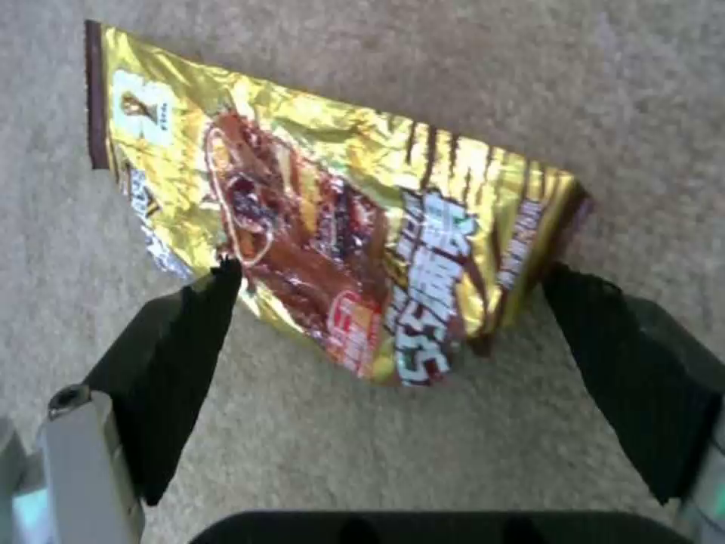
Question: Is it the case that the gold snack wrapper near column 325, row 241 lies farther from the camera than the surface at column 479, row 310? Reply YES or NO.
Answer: YES

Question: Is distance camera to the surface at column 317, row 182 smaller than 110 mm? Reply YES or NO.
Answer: NO

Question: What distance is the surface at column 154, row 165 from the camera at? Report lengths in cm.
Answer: 16.8

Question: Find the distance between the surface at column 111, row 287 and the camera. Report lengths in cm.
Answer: 18.9

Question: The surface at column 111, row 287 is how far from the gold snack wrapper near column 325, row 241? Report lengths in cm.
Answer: 12.7

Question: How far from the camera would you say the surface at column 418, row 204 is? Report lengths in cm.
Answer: 12.5

